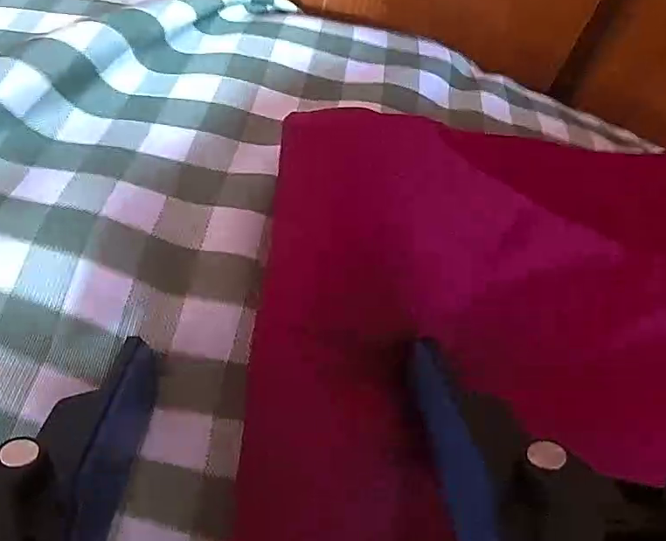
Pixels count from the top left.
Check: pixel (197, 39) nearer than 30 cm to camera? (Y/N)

Y

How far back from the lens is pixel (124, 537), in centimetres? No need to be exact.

It's roughly 9 cm from the lens.

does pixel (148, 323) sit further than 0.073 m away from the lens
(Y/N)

Y

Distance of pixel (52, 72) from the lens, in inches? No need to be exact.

Its depth is about 6 in.

